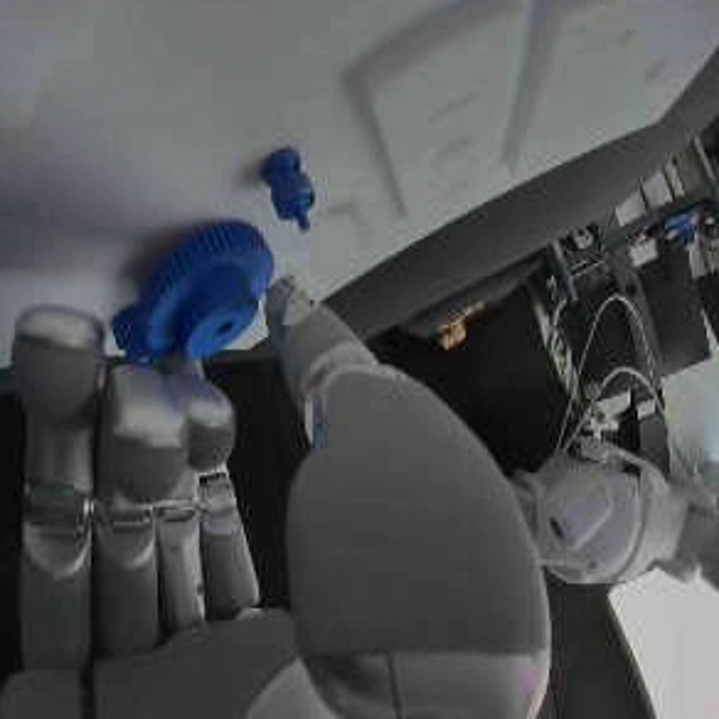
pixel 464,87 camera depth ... 108 millimetres.
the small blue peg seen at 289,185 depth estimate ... 101 millimetres.
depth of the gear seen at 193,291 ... 117 millimetres.
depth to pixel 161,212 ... 93 millimetres.
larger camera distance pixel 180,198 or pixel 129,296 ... Pixel 129,296.
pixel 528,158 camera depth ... 191 millimetres.
